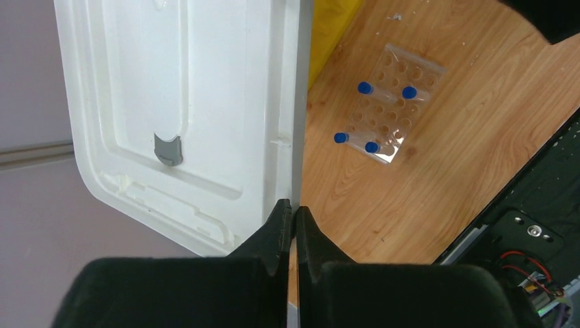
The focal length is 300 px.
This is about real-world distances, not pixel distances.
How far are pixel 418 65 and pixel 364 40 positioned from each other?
79 mm

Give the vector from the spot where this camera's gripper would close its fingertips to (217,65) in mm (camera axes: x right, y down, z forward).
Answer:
(-43, -75, 15)

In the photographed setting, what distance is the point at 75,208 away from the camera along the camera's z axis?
0.545 meters

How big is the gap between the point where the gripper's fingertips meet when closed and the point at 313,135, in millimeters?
311

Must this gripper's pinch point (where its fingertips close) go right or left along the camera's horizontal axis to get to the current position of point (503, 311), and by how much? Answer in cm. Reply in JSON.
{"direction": "right", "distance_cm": 2.2}

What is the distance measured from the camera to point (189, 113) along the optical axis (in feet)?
0.605

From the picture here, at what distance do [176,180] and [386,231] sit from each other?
1.113 feet

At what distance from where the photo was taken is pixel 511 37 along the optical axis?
0.327 metres

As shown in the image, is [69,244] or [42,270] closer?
[42,270]

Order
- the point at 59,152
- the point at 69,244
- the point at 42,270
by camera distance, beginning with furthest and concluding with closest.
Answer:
the point at 59,152, the point at 69,244, the point at 42,270

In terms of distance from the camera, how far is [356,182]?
44.1 cm

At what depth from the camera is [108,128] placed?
0.220 metres

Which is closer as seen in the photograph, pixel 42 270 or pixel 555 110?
pixel 555 110

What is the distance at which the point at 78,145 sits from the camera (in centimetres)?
22.0

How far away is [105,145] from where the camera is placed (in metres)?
0.221

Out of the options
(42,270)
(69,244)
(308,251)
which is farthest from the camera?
(69,244)

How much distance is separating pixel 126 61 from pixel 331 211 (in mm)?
349

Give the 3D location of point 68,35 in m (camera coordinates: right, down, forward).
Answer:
(-0.155, -0.090, 0.199)

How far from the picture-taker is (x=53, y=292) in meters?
0.420

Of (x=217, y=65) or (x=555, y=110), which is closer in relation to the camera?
(x=217, y=65)

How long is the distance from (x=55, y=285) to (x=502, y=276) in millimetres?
576

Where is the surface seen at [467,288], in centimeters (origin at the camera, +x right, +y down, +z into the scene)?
(1.8, 1.3, 3.1)

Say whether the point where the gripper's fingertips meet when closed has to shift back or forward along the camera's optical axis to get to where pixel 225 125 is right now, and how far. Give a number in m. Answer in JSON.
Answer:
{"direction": "forward", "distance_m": 0.019}

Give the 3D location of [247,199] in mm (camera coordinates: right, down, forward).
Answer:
(-26, 18, 161)

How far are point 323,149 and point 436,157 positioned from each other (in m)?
0.158

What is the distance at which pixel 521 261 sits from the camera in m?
0.369

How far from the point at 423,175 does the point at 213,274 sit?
1.349 feet
